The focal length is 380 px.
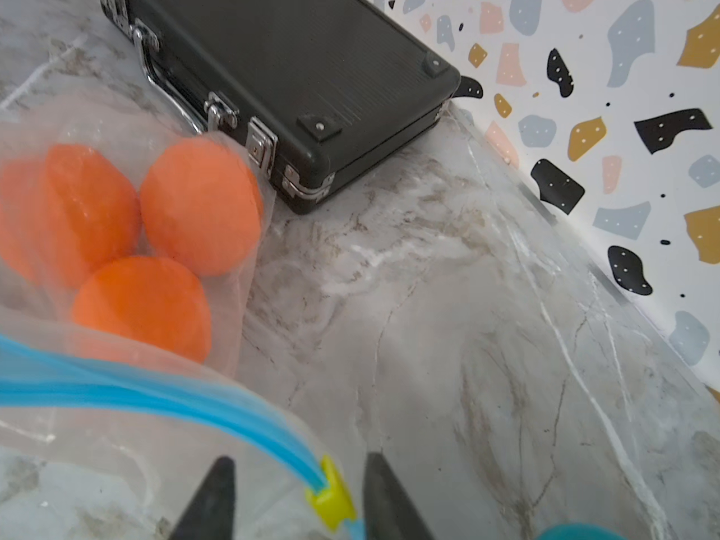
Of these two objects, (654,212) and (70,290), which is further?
(654,212)

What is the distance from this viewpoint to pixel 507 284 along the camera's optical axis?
1.128 feet

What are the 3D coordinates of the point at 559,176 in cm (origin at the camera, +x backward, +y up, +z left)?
(-42.8, 9.1, -20.1)

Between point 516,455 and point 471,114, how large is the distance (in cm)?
35.7

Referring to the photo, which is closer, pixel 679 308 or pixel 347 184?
pixel 347 184

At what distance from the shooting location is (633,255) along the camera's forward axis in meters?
0.401

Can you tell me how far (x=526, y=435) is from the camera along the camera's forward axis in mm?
280

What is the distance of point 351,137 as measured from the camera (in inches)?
11.01

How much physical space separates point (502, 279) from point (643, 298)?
157mm

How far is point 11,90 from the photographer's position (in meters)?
0.267

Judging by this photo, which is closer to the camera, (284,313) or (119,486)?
(119,486)

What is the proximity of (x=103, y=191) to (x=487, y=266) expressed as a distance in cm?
29.6

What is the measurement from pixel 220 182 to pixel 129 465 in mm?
153

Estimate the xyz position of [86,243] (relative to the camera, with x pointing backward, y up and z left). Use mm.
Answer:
(-170, 13, 138)

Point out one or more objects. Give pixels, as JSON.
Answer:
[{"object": "yellow slider", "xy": [331, 499]}]

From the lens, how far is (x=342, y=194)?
13.03 inches

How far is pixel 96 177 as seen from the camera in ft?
0.587

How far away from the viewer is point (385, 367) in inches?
10.52
